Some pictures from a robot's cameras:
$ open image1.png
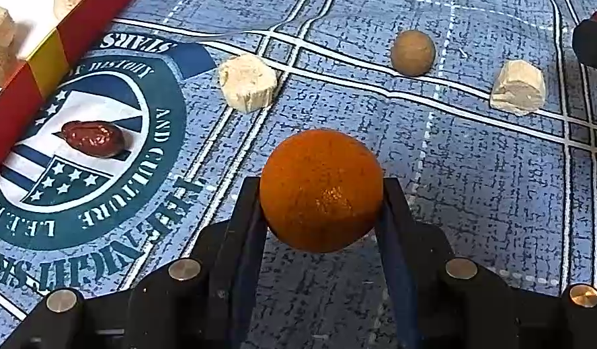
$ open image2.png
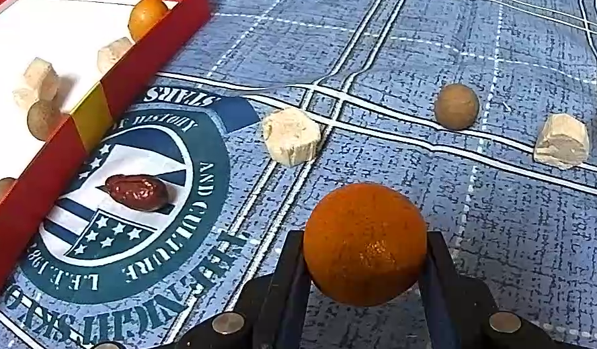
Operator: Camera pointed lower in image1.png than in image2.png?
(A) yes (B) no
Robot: A
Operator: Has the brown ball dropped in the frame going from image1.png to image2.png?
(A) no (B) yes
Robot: B
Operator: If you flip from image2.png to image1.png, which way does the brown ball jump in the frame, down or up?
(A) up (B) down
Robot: A
